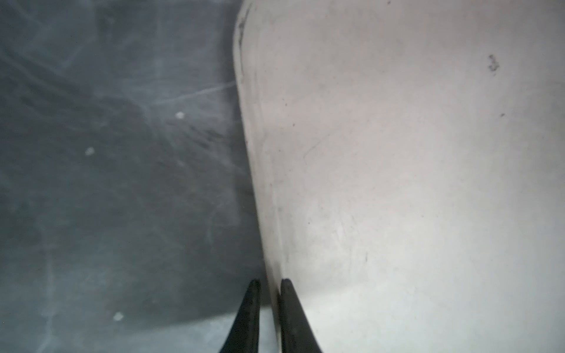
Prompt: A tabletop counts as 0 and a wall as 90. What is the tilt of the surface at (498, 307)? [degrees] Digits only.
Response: 2

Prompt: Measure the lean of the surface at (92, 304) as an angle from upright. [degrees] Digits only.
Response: 90

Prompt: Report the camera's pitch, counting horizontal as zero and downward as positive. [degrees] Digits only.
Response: 78

